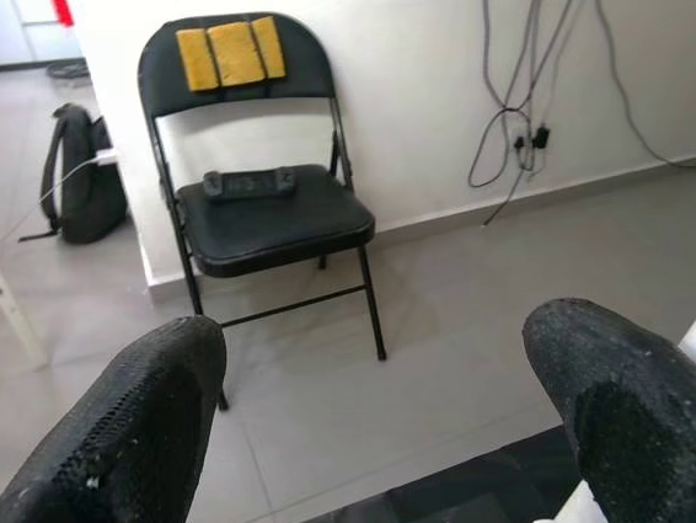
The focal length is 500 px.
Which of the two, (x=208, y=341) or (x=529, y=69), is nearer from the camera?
(x=208, y=341)

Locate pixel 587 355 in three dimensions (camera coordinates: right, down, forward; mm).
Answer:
(38, 15, 79)

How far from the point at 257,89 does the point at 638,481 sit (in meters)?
1.057

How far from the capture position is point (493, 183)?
148.8 centimetres

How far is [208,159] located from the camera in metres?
1.121

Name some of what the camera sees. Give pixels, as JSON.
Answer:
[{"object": "backpack", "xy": [85, 176]}]

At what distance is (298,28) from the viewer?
1042 millimetres

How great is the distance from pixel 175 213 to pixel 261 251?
228 mm

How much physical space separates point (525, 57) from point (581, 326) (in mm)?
1375

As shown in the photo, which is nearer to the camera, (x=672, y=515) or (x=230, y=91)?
(x=672, y=515)

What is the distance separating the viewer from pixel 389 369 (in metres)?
1.144

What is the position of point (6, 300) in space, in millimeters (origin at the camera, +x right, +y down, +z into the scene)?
(-721, 84, 1032)

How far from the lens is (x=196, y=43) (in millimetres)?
978

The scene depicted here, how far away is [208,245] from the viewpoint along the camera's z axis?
931 millimetres

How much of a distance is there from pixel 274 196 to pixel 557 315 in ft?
3.248

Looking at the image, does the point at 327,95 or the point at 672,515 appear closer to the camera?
the point at 672,515

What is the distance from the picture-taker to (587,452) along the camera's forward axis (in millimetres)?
79

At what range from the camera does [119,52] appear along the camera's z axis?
98.5cm
